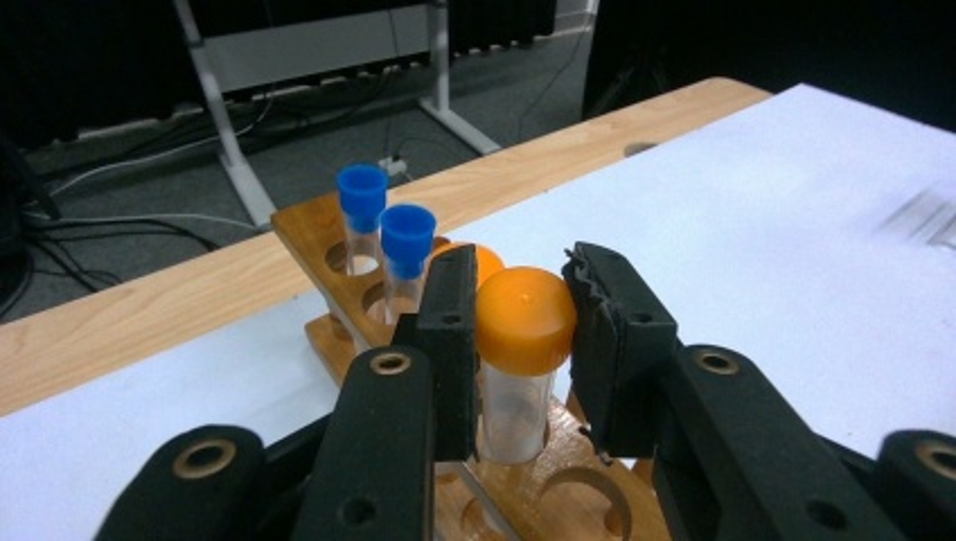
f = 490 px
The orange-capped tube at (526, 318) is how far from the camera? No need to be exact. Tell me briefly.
8 centimetres from the camera.

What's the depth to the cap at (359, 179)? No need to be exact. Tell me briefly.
Maybe 16 centimetres.

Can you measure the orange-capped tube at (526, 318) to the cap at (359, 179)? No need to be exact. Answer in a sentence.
The distance is about 10 centimetres.

